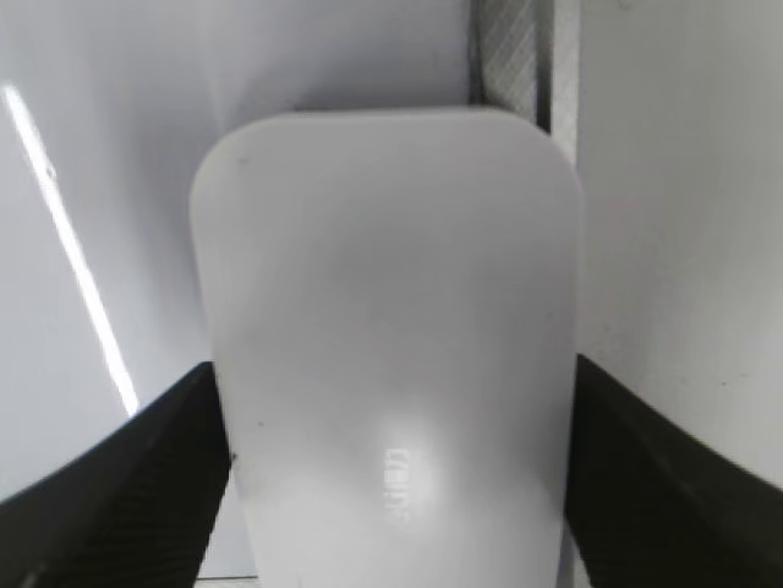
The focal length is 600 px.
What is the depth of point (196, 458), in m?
0.101
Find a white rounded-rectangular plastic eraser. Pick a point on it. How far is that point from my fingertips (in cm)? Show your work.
Where the fingertips would meet: pixel (388, 397), depth ≈ 12.1 cm
White rounded-rectangular plastic eraser: pixel (385, 355), depth ≈ 10.0 cm
Ahead = object depth − fingertip depth = 10.0 − 12.1 = -2.1 cm
Right of the fingertips ≈ 0.0 cm
Down from the fingertips ≈ -1.1 cm
Total distance = √(ahead² + right² + down²) = √((-2.1)² + 0.0² + (-1.1)²) = 2.4 cm
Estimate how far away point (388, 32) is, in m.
0.117
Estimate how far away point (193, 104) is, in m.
0.127
